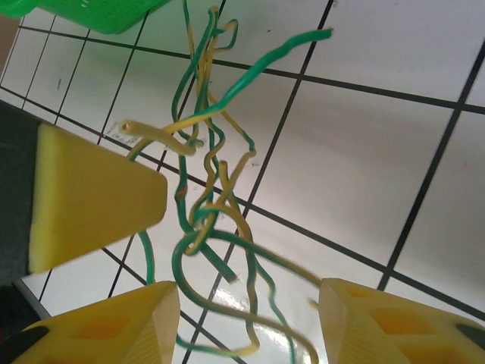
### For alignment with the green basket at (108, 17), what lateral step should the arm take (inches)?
left 5.5 inches

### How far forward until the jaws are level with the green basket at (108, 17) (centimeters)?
roughly 27.7 centimeters

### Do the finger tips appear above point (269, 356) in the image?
yes

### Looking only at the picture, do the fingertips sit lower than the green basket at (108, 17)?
yes

